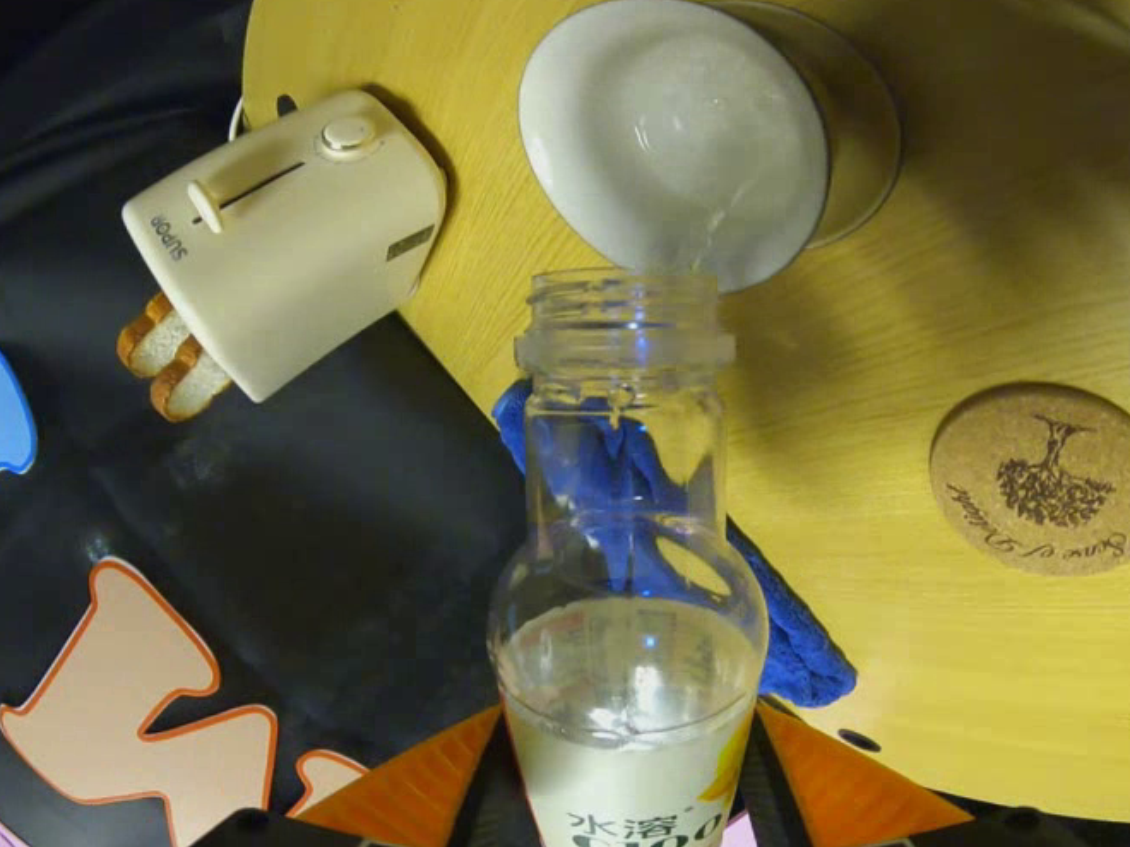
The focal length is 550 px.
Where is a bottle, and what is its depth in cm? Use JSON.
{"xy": [630, 628], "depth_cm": 9.5}
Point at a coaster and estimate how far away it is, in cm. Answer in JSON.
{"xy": [1050, 466], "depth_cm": 14.7}
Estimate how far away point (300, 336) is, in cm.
27.9
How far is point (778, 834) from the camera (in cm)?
8.3
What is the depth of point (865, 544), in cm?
25.2
